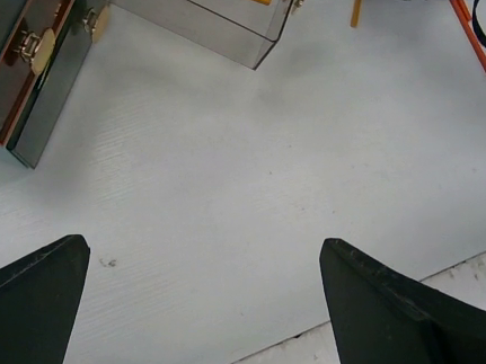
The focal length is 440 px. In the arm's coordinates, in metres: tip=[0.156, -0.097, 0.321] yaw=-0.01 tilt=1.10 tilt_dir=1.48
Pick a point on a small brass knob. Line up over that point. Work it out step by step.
Small brass knob: pixel (37, 47)
Where the gripper would land: (166, 273)
Gap right in the picture: about -0.111 m
Gap up in the picture: about 0.171 m
Picture right, in the arm's axes = (cos(yaw), sin(yaw)) = (cos(-0.01), sin(-0.01)) = (1.000, -0.010)
Picture up, in the arm's axes = (-sin(yaw), cos(yaw)) = (0.010, 1.000)
Move = gap right * picture right + gap up * picture up = -0.111 * (1.000, -0.010) + 0.171 * (0.010, 1.000) = (-0.109, 0.172) m
Goal = tip + move = (0.156, -0.097) + (-0.109, 0.172) = (0.047, 0.075) m
Length of the move = sqrt((-0.109)^2 + 0.172^2) = 0.204 m
Already lined up (within 0.02 m)? 0.204 >= 0.02, so no
